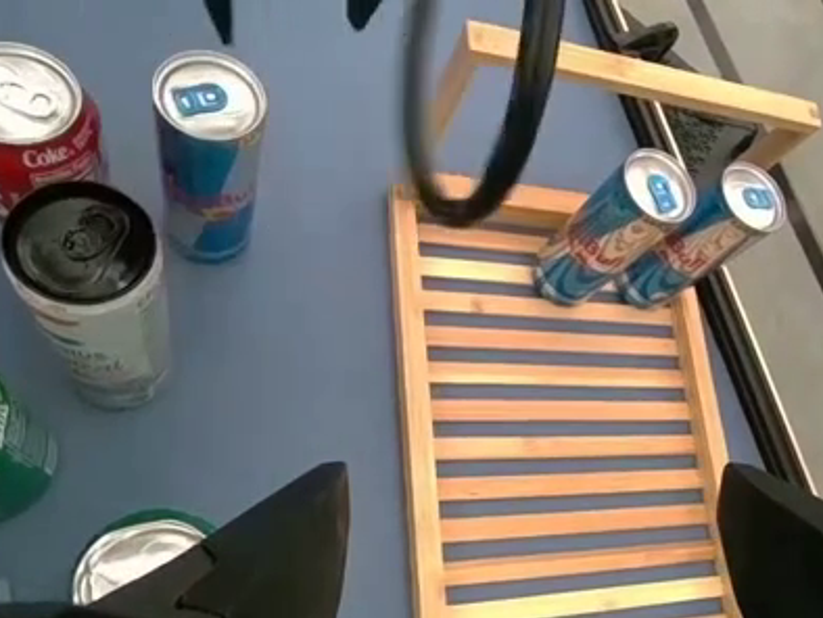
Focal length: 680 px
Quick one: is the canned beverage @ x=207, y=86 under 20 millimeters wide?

no

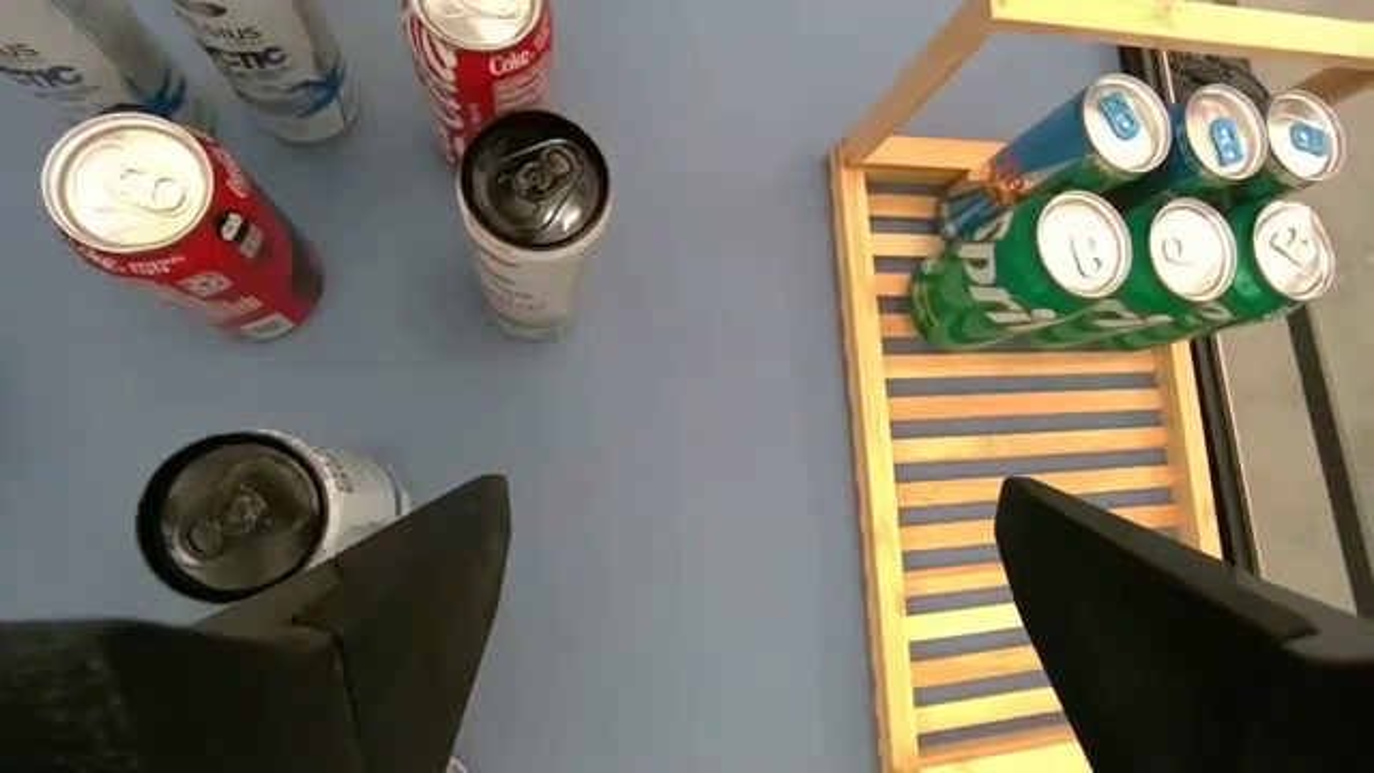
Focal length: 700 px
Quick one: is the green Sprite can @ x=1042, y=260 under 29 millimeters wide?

no

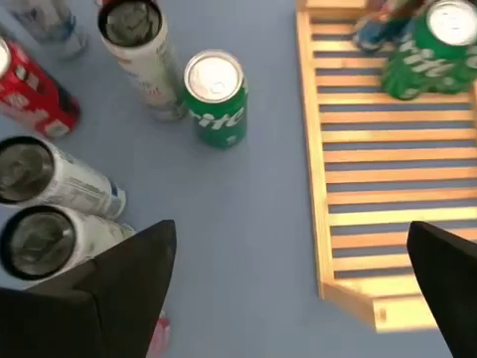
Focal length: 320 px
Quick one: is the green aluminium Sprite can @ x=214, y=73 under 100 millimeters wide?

yes

